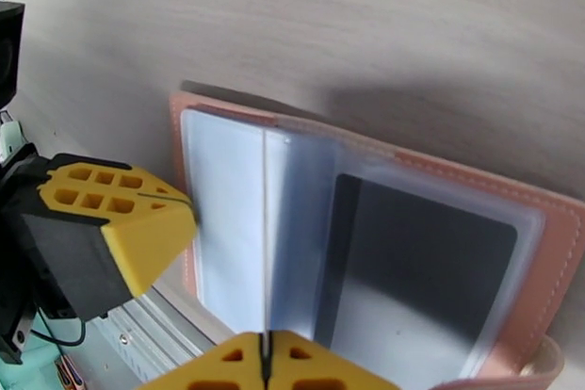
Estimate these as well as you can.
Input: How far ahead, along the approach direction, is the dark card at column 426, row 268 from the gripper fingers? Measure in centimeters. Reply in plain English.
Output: Measured along the approach axis, the fingertips are short of the dark card at column 426, row 268 by 1.7 centimeters.
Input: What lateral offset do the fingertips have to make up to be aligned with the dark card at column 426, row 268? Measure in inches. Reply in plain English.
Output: Relative to the jaws, the side-to-side position of the dark card at column 426, row 268 is 1.6 inches to the right.
